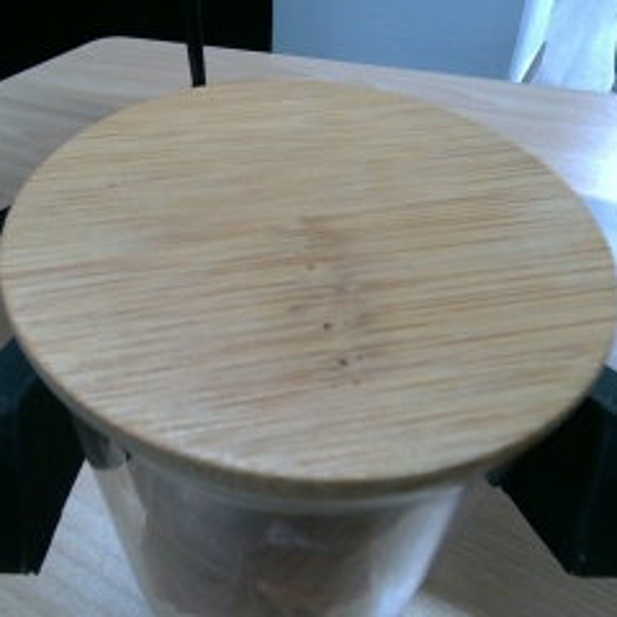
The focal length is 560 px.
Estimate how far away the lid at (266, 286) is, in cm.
6.5
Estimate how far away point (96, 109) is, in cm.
41.2
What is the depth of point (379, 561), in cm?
6.5
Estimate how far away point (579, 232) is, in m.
0.071
